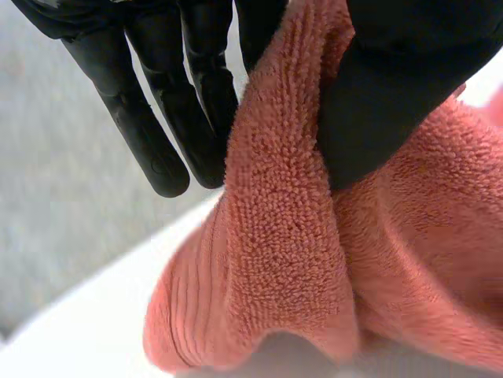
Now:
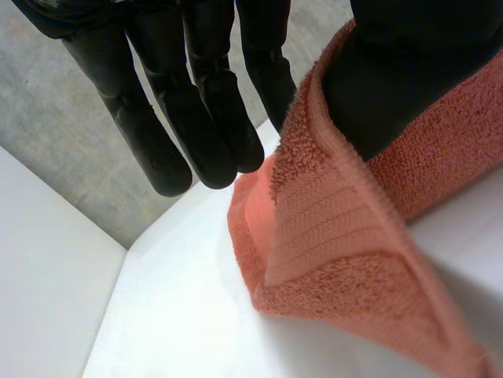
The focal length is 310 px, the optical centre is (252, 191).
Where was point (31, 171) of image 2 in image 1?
out of view
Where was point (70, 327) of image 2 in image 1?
out of view
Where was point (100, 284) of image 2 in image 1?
out of view
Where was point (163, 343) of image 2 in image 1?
out of view
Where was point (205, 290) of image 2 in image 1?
out of view
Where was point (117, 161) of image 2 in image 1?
[16, 244]
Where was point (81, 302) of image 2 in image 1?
out of view
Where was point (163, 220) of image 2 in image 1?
[56, 312]
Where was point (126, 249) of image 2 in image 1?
[5, 337]
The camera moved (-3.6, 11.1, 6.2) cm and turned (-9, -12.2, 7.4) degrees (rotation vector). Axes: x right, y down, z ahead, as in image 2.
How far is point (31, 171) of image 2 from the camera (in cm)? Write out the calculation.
In image 1: out of view, so can't triangulate
Estimated depth ~ 59.0 cm
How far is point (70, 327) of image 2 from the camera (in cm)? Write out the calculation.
In image 1: out of view, so can't triangulate
Estimated depth ~ 39.1 cm
